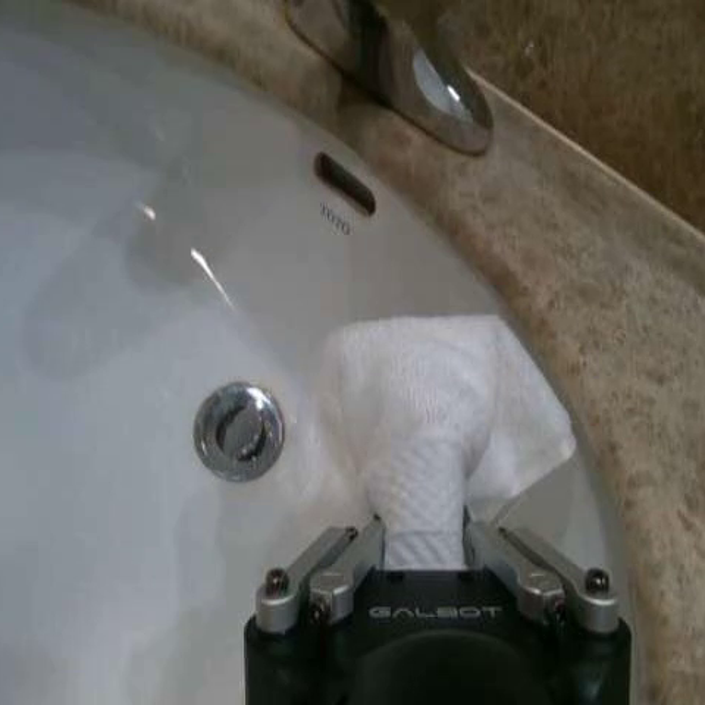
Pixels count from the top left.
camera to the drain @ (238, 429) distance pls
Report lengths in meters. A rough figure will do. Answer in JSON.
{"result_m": 0.34}
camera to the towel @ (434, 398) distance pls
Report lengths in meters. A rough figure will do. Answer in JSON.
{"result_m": 0.19}
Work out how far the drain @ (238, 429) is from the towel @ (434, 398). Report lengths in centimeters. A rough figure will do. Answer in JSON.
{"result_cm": 20}
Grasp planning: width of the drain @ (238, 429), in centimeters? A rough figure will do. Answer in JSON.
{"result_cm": 6}
